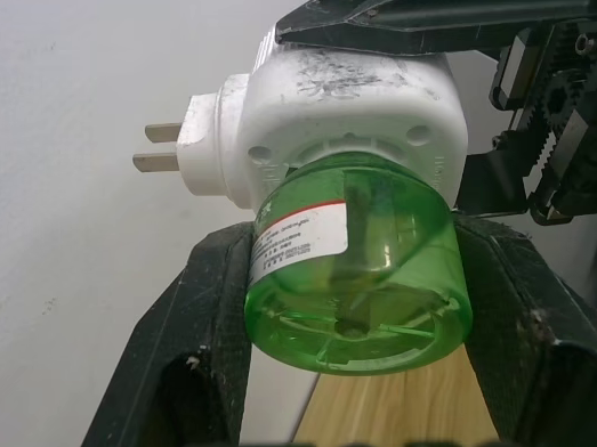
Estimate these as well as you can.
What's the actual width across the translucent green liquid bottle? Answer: Roughly 3.7 centimetres.
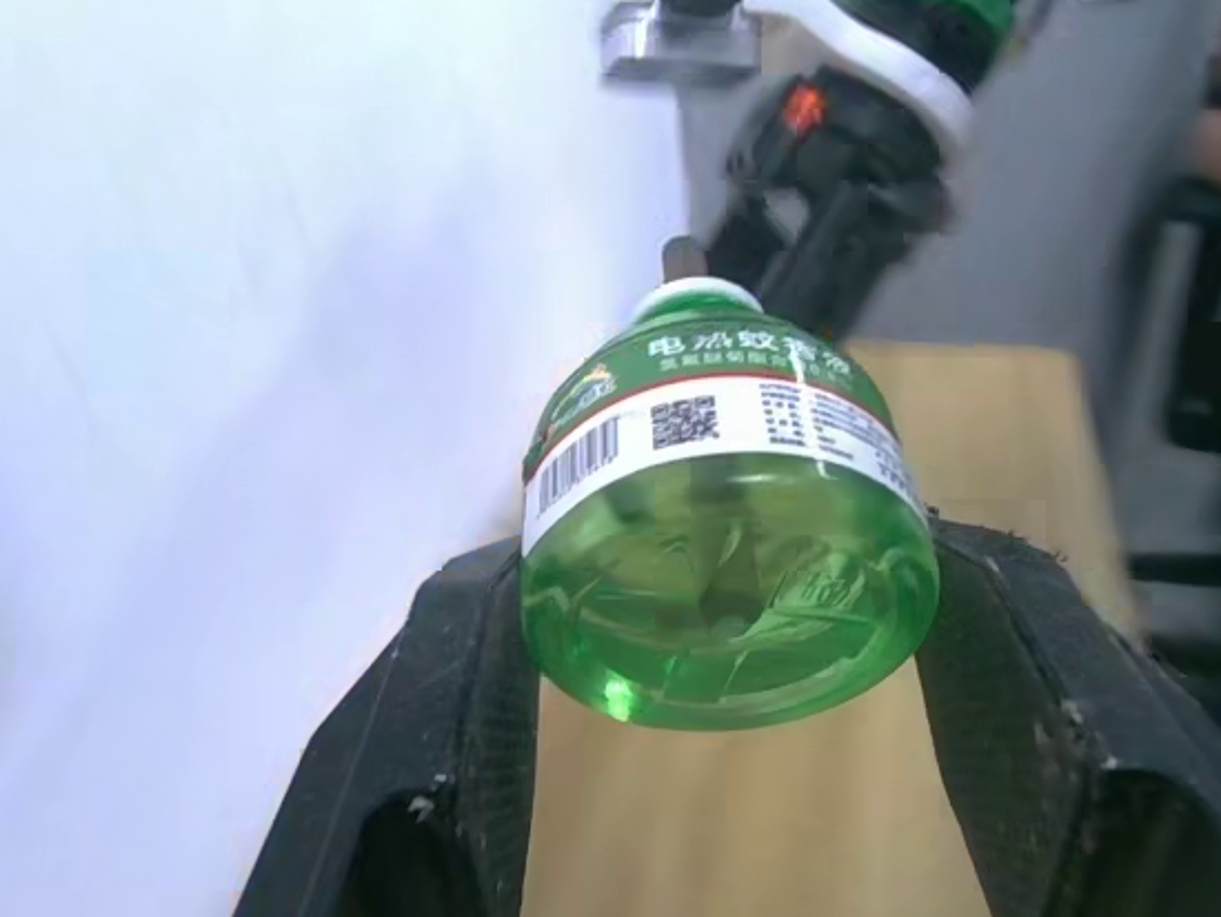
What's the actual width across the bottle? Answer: Roughly 3.9 centimetres.
